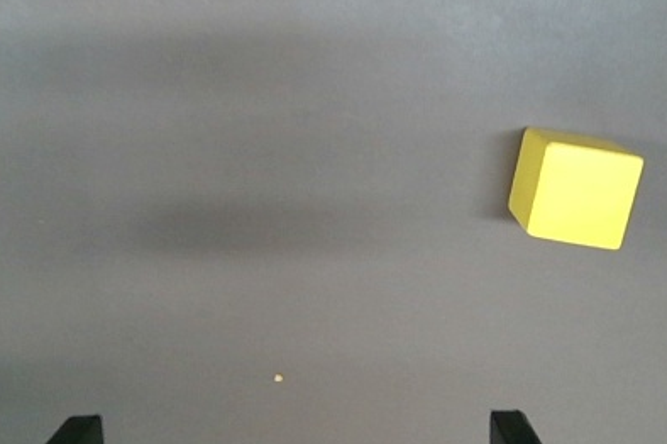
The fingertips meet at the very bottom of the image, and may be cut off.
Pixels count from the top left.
Getting the TCP in line with the block @ [573, 187] takes 127 mm right and 40 mm up.
The forward offset of the block @ [573, 187] from the gripper's fingertips along the gripper's axis is 164 mm.
